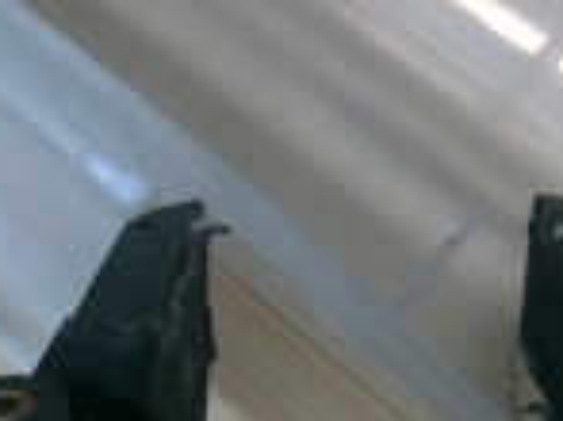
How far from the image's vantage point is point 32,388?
7.0 centimetres

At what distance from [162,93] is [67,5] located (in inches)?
1.42

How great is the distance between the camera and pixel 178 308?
0.265ft

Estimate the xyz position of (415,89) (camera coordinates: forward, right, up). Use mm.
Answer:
(205, 33, 30)

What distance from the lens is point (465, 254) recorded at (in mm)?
195

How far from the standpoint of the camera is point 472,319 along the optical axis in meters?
0.191

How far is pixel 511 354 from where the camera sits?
0.620ft

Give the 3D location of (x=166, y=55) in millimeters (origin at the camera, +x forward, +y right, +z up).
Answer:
(212, -29, 39)

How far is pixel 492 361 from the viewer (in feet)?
0.620

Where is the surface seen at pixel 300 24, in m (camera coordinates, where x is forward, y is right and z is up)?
(0.212, 0.005, 0.047)

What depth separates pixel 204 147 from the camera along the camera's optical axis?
0.204 metres

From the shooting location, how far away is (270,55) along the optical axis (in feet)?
0.690

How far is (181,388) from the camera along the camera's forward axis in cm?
8.3
